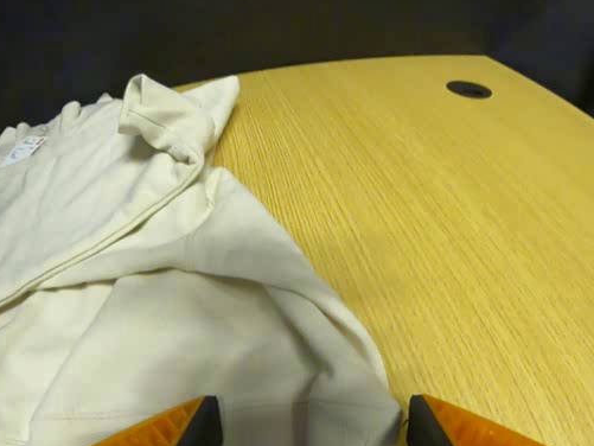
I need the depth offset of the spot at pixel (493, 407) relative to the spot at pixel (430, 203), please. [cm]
-10.7 cm
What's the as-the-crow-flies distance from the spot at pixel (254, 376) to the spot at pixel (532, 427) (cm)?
13.4 cm
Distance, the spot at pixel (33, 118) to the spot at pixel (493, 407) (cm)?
57.5 cm
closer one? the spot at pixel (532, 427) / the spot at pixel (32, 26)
the spot at pixel (532, 427)
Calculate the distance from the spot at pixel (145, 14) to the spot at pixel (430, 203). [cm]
36.4 cm
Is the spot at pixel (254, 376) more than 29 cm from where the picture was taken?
no
